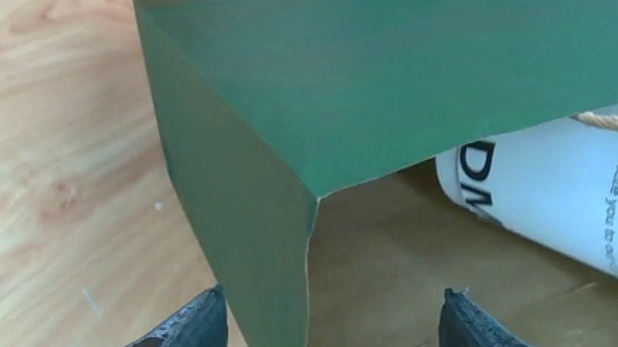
To be level with the bag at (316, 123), the gripper must still advance 3.2 centimeters.
The left/right displacement of the bag relative to the tool tip is 0.4 centimeters left.
